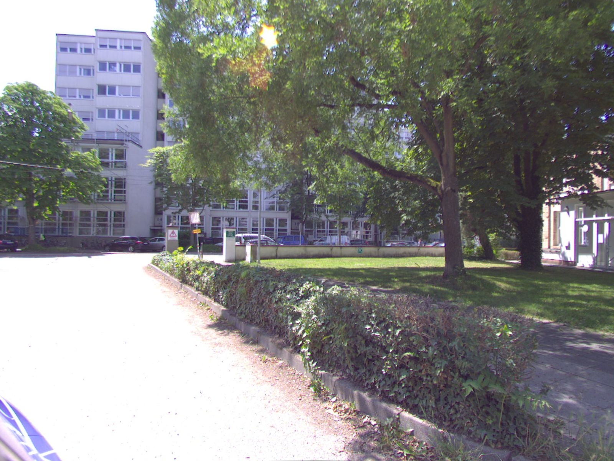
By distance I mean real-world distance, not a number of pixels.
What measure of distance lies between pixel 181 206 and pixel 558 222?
34.2m

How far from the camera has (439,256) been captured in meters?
29.1

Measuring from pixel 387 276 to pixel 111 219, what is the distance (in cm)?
3975

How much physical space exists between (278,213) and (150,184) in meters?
16.8

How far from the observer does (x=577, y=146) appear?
13101 mm

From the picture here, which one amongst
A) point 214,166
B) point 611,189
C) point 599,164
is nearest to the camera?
point 214,166

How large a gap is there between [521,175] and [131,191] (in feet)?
133

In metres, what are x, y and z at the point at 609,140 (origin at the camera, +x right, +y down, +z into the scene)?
(9.98, -2.89, 12.29)

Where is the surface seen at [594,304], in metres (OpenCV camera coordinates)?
(5.43, 1.35, 7.06)

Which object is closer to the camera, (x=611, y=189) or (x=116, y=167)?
(x=611, y=189)

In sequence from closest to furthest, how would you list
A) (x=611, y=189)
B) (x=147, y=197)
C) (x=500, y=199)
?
1. (x=500, y=199)
2. (x=611, y=189)
3. (x=147, y=197)

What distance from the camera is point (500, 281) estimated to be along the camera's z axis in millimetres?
10304

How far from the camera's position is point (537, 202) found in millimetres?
13495

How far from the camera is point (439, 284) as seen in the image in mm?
9749

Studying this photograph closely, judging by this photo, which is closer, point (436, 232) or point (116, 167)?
point (436, 232)

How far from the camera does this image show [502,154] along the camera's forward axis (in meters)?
14.4

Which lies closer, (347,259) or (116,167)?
(347,259)

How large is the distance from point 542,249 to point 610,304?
9.38m

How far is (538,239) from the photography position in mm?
15466

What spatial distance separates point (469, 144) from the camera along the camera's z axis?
1540 cm

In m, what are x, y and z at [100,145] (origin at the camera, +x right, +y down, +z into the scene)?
(-22.99, -9.18, 43.57)

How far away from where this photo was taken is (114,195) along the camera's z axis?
143 ft

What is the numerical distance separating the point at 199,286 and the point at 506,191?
11.1 metres
